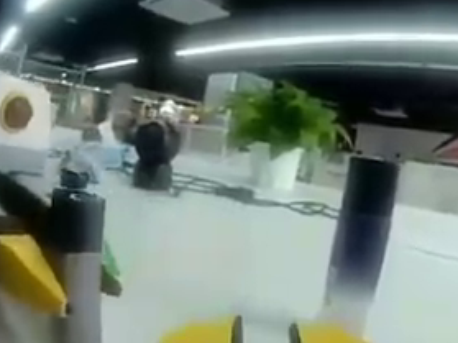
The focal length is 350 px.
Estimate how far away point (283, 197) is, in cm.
85.4
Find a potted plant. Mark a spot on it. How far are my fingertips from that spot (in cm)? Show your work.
Where the fingertips would meet: at (309, 294), depth ≈ 12.8 cm
Potted plant: at (281, 122), depth ≈ 96.7 cm
Ahead = object depth - fingertip depth = 96.7 - 12.8 = 83.9 cm
Right of the fingertips ≈ -0.9 cm
Down from the fingertips ≈ -14.0 cm
Straight-line distance = √(ahead² + right² + down²) = √(83.9² + (-0.9)² + (-14.0)²) = 85.1 cm
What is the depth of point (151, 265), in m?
0.290
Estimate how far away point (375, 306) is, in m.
0.273
